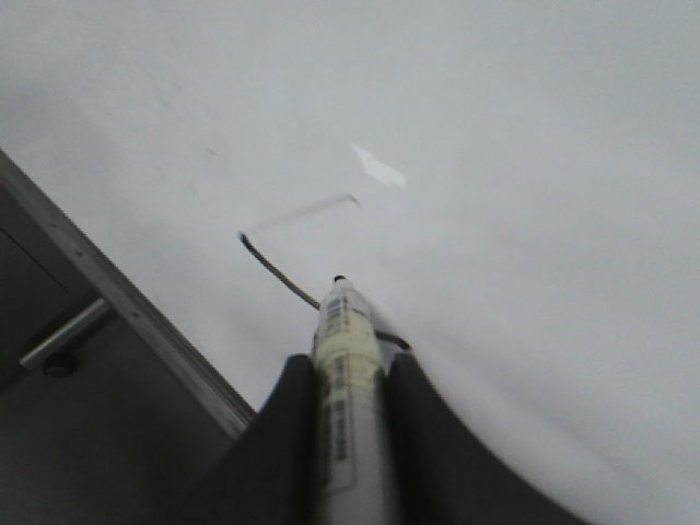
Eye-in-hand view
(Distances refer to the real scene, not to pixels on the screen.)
A straight line from the point at (483, 440) to the point at (667, 21) would be 14.3 centimeters long.
A straight line from the point at (308, 42) to the point at (601, 210) would be 13.5 centimeters long.
A straight line from the point at (504, 422) to the point at (8, 57) would be 38.9 centimeters long.
The image puts the point at (667, 21) at a depth of 15.0 centimeters.
The point at (8, 57) sits 36.6 centimeters from the camera.
Of the point at (308, 42) and the point at (483, 440), the camera is farther from the point at (308, 42).
The point at (504, 422) is at a depth of 18.6 centimeters.
